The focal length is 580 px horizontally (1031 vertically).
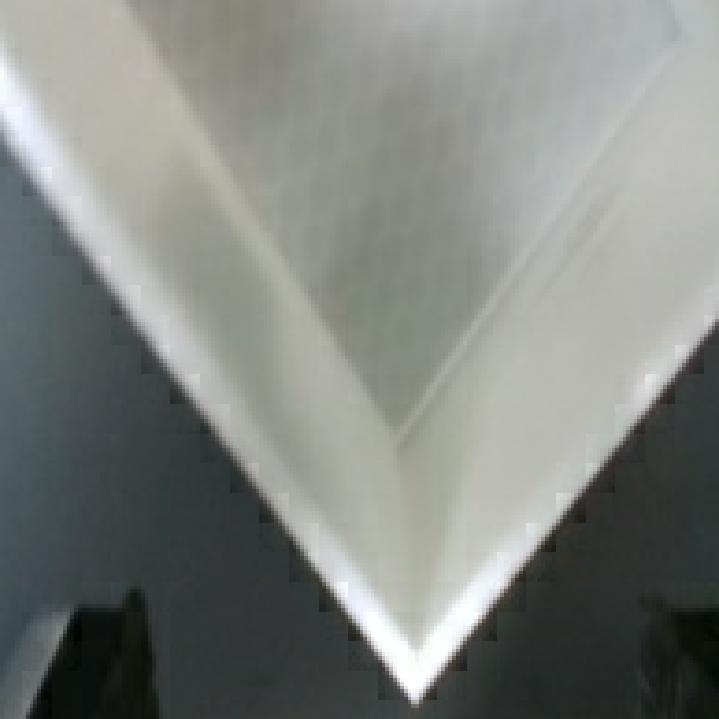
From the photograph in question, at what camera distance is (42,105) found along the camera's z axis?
81 millimetres

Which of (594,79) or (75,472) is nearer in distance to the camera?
(594,79)

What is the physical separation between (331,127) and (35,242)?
0.218 feet

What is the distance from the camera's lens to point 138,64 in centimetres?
11.2

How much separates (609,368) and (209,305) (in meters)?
0.066

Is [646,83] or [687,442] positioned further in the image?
[687,442]

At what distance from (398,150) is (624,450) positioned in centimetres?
7.3

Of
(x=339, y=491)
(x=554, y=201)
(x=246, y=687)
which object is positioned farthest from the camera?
(x=246, y=687)

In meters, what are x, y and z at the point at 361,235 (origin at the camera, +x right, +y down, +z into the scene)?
(0.000, -0.015, 0.128)

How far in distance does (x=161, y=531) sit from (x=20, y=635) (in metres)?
0.043

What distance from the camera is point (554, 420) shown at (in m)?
0.102

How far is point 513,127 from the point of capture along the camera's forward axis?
0.123 meters

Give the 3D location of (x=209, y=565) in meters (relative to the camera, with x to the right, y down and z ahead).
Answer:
(-0.039, 0.030, 0.151)

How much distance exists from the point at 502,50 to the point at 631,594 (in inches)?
3.66

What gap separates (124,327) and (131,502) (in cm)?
2.7

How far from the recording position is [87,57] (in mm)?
98

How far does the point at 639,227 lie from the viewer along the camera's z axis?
0.108 m

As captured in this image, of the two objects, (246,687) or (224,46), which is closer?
(224,46)

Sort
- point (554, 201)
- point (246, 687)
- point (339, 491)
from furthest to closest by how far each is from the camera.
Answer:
point (246, 687) → point (554, 201) → point (339, 491)

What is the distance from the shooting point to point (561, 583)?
15.8 cm

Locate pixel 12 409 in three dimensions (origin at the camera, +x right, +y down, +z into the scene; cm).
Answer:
(-8.1, 0.7, 13.7)

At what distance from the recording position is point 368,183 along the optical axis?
12.5cm

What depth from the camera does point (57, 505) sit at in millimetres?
145
